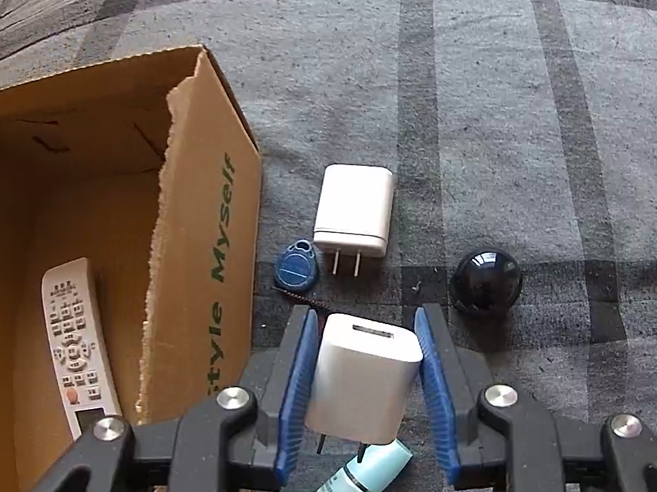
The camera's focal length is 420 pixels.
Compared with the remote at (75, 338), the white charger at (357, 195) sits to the right in the photo.
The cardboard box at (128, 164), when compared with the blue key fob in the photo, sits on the left.
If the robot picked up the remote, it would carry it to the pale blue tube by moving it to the right in the frame.
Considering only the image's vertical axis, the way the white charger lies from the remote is up.
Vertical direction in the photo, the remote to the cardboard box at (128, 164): up.
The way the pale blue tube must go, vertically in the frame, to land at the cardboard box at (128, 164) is up.
